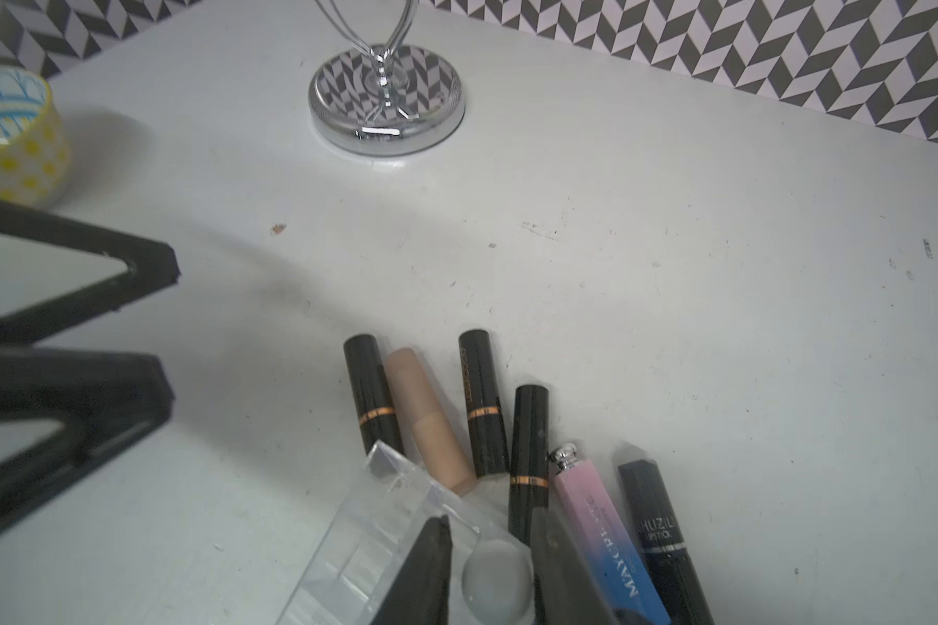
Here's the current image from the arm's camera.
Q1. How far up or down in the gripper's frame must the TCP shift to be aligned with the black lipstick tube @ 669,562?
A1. 7.8 cm down

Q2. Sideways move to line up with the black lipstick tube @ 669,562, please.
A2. 9.1 cm to the right

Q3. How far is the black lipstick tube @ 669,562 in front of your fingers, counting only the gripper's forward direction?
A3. 3.9 cm

